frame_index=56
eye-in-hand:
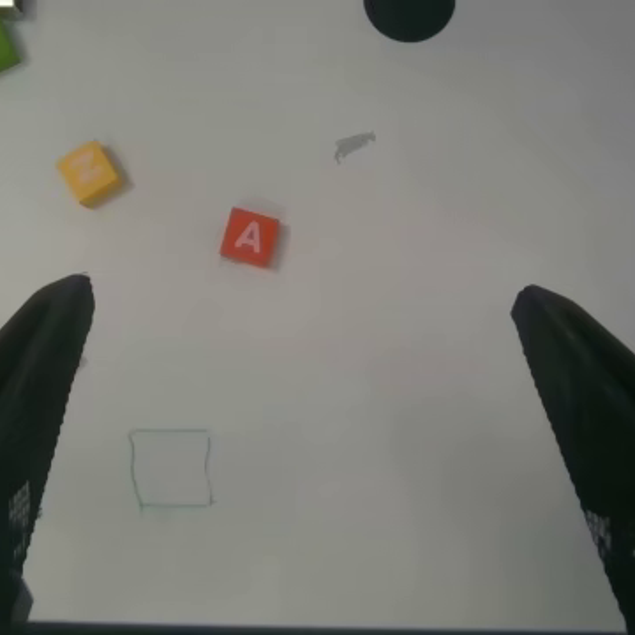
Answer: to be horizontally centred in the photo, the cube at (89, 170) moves right.
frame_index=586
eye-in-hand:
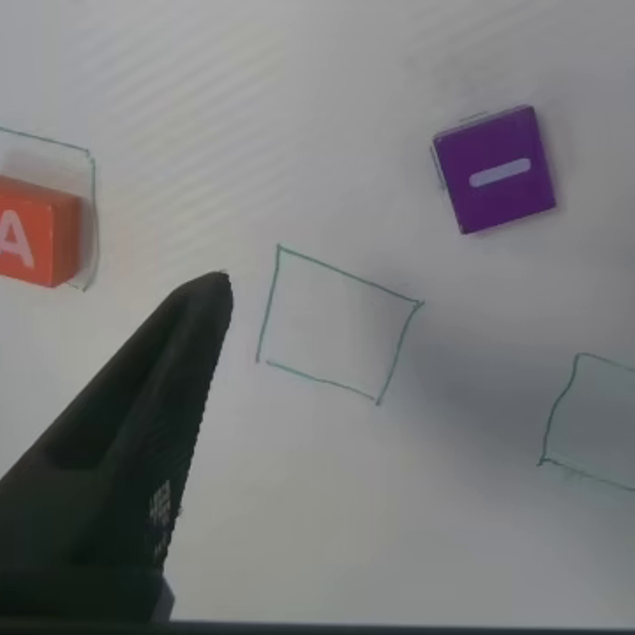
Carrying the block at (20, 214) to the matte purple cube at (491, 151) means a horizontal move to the right in the frame.
